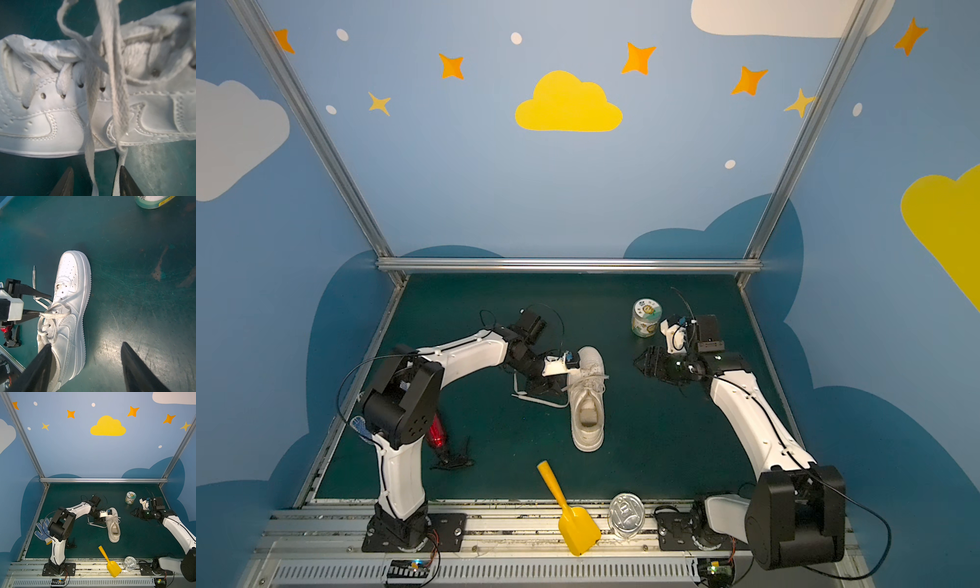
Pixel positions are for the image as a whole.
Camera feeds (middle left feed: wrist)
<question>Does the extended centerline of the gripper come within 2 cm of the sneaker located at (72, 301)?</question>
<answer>Nope.</answer>
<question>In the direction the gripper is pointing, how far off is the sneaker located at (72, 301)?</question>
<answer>Around 12.8 cm forward.</answer>
